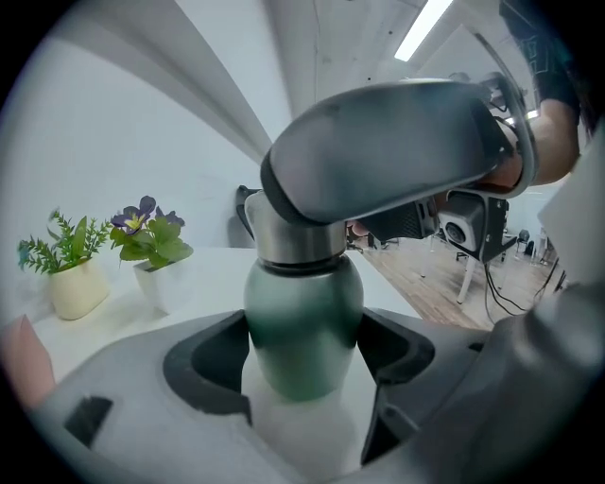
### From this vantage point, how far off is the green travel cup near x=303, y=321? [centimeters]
5.8 centimeters

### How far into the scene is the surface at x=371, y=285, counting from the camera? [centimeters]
22.9 centimeters

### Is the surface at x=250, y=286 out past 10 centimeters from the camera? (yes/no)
No

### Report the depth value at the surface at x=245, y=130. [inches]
31.8 inches

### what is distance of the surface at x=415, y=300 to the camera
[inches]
47.9 inches

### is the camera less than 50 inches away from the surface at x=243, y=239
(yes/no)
Yes

